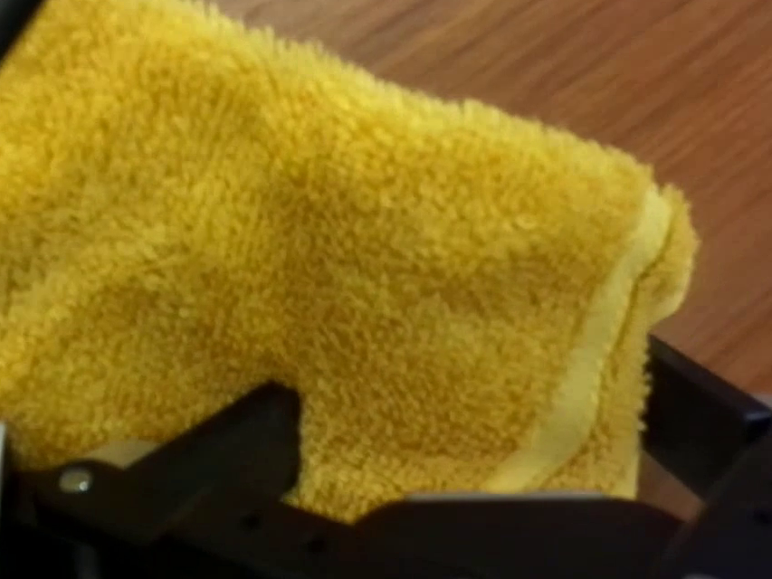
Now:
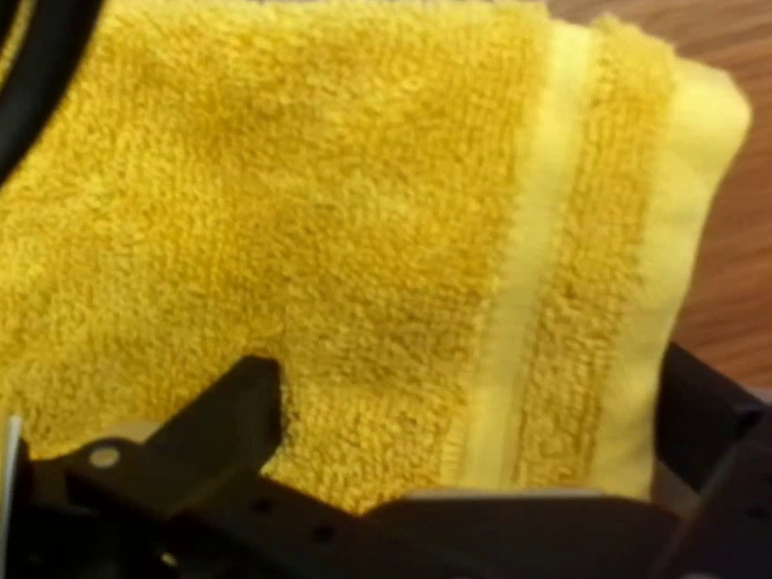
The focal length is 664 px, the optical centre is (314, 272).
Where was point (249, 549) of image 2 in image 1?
on the gripper
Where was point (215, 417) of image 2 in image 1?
on the gripper
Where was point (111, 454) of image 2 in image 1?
on the gripper
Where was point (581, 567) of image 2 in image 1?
on the gripper
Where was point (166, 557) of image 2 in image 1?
on the gripper
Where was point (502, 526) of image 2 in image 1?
on the gripper
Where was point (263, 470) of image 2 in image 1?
on the gripper
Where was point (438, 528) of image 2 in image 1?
on the gripper
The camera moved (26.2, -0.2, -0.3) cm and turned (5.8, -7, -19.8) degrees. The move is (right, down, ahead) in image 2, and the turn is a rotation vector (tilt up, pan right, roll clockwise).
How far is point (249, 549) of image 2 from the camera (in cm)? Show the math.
Match in image 1: it moves with the camera, so can't triangulate
Estimated depth ≈ 8.5 cm
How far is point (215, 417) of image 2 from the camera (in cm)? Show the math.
Match in image 1: it moves with the camera, so can't triangulate
Estimated depth ≈ 11.8 cm
